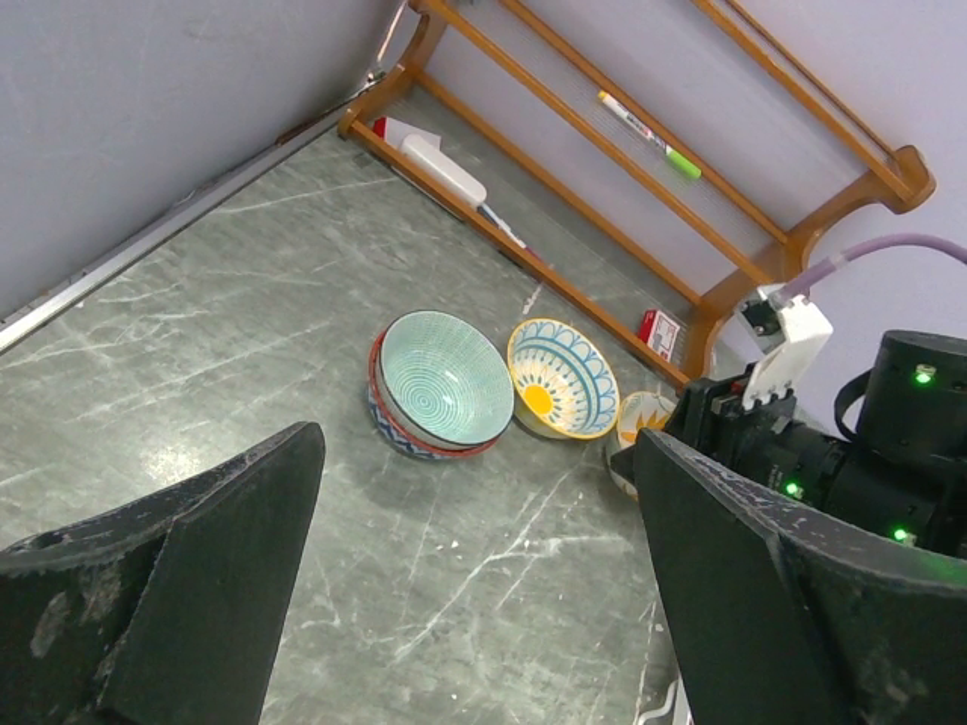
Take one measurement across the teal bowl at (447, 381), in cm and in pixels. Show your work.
True size ≈ 11.1 cm
Edges: (414, 313), (479, 445)
Size in the image = √((479 − 414)² + (445 − 313)²) = 147 px
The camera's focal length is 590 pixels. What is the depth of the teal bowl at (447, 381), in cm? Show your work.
Depth = focal length × true size / size in the image = 590 × 11.1 / 147 = 44.6 cm
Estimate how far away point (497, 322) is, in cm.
59.9
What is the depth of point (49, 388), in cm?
35.6
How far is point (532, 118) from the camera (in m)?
0.724
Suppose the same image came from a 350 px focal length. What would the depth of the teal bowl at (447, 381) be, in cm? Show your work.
Depth = focal length × true size / size in the image = 350 × 11.1 / 147 = 26.4 cm
